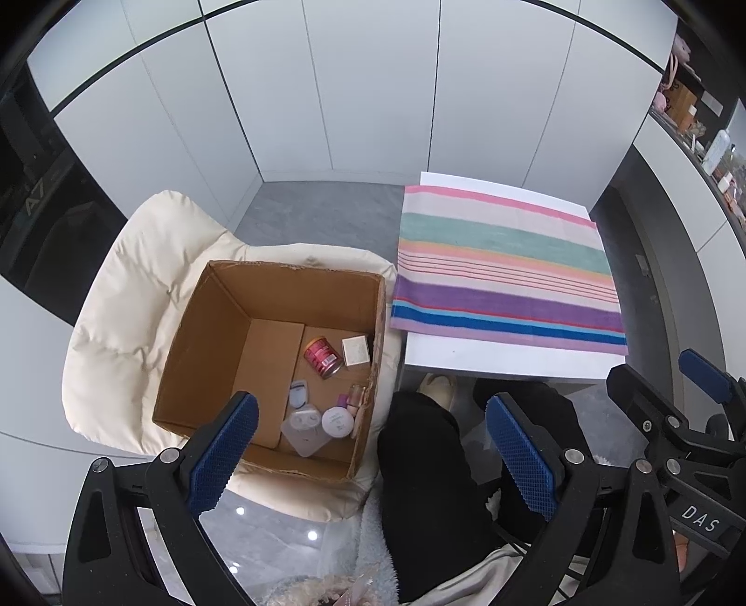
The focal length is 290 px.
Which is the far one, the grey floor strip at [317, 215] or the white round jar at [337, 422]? grey floor strip
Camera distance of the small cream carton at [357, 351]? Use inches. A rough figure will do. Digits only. 20
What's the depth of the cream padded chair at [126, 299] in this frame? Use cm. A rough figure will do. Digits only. 38
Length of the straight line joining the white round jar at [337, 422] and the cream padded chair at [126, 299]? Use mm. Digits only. 455
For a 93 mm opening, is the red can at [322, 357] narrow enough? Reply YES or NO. YES.
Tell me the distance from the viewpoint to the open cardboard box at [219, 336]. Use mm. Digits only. 479
